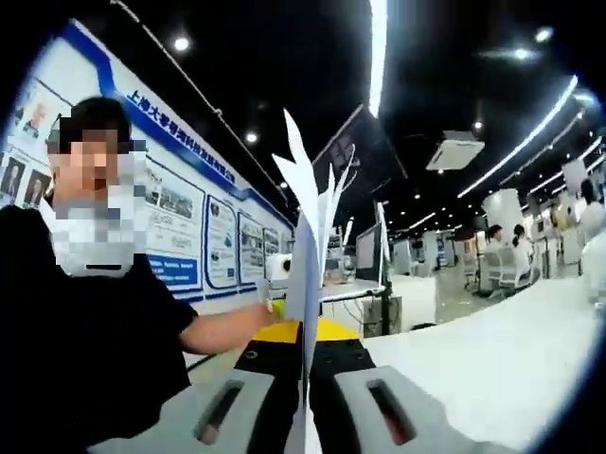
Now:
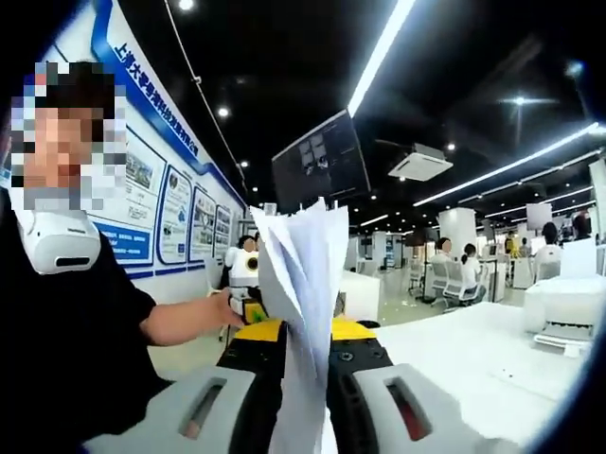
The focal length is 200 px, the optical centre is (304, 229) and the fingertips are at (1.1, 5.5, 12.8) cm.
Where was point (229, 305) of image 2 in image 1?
[268, 312]
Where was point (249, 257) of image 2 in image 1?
[284, 260]
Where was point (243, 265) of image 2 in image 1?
[279, 267]
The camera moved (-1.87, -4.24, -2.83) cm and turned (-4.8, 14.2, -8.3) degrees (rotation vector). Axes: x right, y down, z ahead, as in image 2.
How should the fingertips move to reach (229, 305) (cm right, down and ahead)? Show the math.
Same point in image 1: (268, 312)
Lens distortion: too large to triangulate
Depth by eye ≈ 32.3 cm
Right of the camera ≈ -13.4 cm
Down from the camera ≈ 13.7 cm
From the fingertips = (right, down, depth) - fingertips = (-13.4, 13.7, 32.3) - (1.1, 5.5, 12.8) = (-14.5, 8.2, 19.5) cm
Would closing now pinch that exact spot? no
